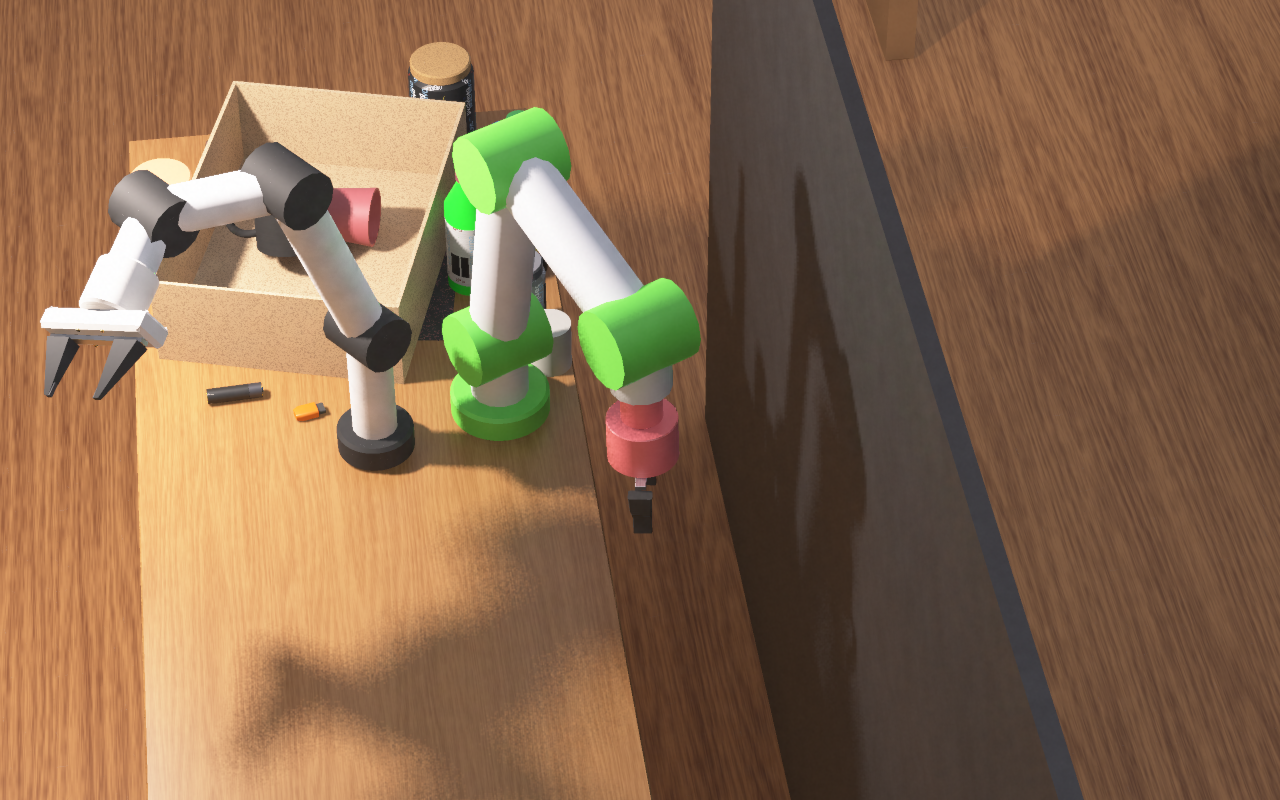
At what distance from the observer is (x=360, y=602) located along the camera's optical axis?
3.439 metres

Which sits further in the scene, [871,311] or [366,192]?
[366,192]

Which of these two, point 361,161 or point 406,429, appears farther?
point 361,161

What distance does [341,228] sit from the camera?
3.849 metres

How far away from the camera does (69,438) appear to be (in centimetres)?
451.4

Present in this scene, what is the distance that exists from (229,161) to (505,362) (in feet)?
1.965

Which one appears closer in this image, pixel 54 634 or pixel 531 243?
pixel 531 243

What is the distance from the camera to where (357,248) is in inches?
152.98

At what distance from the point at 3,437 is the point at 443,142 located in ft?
3.133

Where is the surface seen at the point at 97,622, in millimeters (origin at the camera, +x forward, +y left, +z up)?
(4243, 740, -303)

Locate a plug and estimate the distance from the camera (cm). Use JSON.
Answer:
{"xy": [308, 411], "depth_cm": 365.2}

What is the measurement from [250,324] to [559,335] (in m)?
0.365

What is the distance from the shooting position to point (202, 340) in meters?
3.707

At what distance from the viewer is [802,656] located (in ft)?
12.425

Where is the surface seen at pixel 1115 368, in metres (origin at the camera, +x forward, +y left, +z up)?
(4.623, -0.707, 0.047)

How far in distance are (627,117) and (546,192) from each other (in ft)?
5.854

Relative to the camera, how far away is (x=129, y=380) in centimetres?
460.6

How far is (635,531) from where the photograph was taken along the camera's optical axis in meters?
3.393
